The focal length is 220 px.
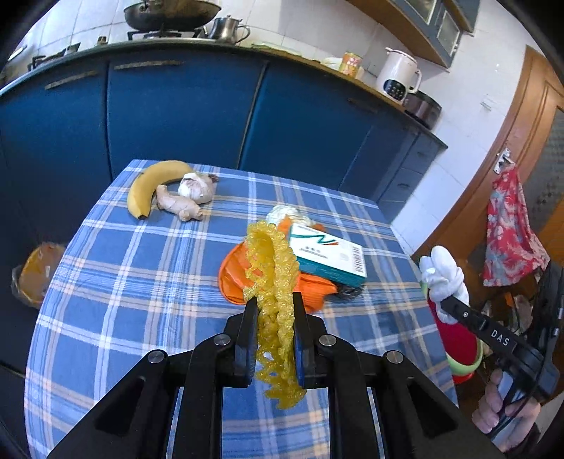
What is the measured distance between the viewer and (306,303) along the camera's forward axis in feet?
0.718

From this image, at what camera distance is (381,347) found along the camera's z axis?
226 millimetres

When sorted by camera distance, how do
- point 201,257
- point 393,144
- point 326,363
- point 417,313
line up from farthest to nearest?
point 393,144 → point 417,313 → point 201,257 → point 326,363

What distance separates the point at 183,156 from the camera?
0.517 m

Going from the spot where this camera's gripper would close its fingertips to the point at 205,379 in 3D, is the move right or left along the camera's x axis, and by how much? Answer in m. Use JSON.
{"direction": "left", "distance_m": 0.022}

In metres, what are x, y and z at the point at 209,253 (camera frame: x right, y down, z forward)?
(-0.082, 0.015, 0.255)

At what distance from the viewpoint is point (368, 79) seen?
98.8 centimetres

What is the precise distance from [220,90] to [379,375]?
574 mm

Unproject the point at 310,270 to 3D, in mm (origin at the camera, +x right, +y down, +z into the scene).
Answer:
(34, 29, 216)

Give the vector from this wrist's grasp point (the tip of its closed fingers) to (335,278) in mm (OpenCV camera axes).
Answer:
(61, 4, 89)

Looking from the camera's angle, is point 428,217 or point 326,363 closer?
point 326,363

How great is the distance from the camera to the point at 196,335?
0.602 feet

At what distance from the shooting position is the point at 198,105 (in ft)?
1.402

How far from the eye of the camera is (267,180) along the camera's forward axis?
15.88 inches

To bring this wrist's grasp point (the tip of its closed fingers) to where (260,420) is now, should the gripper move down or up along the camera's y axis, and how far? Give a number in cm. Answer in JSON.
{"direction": "down", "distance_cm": 12.3}

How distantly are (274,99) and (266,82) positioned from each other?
58 millimetres

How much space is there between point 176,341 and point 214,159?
1.699ft

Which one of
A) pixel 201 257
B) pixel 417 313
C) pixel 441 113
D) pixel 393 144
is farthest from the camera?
pixel 441 113

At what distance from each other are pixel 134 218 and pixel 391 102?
34.44 inches

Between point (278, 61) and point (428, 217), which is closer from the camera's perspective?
point (278, 61)

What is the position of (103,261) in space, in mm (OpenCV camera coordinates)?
(-205, 24, 196)

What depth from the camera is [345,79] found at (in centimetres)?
49.1

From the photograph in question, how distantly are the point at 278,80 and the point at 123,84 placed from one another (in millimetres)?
385

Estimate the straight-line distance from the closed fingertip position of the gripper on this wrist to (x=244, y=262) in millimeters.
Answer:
117

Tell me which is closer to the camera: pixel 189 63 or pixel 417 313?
pixel 417 313

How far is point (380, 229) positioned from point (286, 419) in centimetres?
37.8

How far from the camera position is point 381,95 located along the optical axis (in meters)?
0.583
